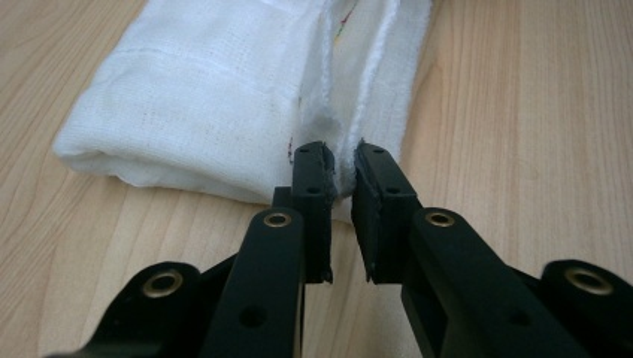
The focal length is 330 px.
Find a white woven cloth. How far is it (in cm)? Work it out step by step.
Position in the image: (233, 79)
Edges: (76, 101), (408, 101)
Size in the image = 408 - 76 = 332 px
Real size ≈ 13.9 cm
Depth = focal length * real size / size in the image = 330 * 13.9 / 332 = 13.8 cm
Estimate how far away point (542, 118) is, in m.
0.143
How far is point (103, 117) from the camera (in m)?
0.124
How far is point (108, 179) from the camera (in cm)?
14.4
